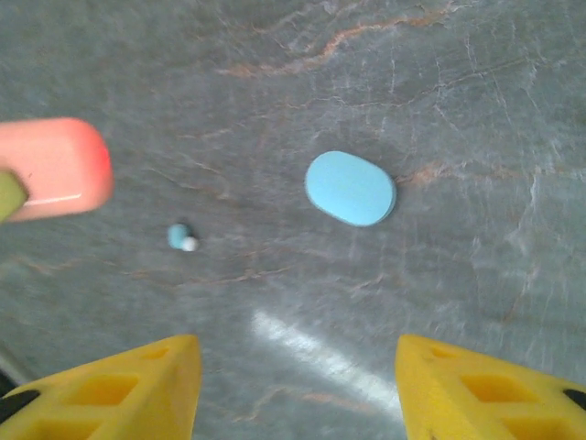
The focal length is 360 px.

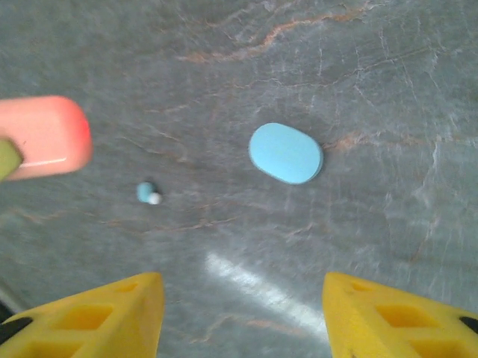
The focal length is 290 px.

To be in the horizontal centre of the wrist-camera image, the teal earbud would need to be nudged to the right.
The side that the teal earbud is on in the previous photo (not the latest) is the left.
